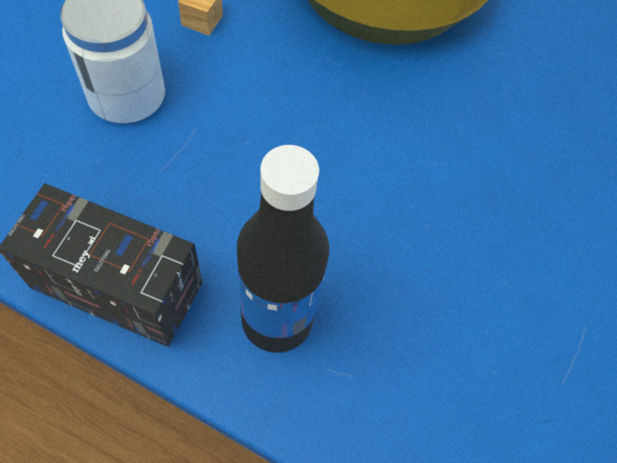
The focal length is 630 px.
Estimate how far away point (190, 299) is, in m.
0.524
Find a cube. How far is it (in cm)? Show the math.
Location: (200, 15)
Edges: (180, 17), (220, 17)
Apparent span = 220 - 180 = 40 px
Actual span ~ 4.2 cm
Distance from the camera = focal length * actual span / apparent span = 630 * 4.2 / 40 = 66.2 cm
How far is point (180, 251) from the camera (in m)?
0.468
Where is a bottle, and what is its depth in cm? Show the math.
Location: (282, 253)
Edges: (237, 248), (328, 248)
Apparent span = 328 - 237 = 91 px
Actual span ~ 5.8 cm
Distance from the camera = focal length * actual span / apparent span = 630 * 5.8 / 91 = 40.2 cm
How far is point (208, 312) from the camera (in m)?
0.529
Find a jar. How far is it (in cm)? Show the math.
Location: (114, 57)
Edges: (74, 66), (157, 49)
Apparent span = sqrt((157 - 74)**2 + (66 - 49)**2) = 85 px
Actual span ~ 7.2 cm
Distance from the camera = focal length * actual span / apparent span = 630 * 7.2 / 85 = 53.4 cm
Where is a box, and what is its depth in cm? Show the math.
Location: (104, 263)
Edges: (14, 224), (192, 300)
Apparent span = sqrt((192 - 14)**2 + (300 - 224)**2) = 194 px
Actual span ~ 14.5 cm
Distance from the camera = focal length * actual span / apparent span = 630 * 14.5 / 194 = 47.1 cm
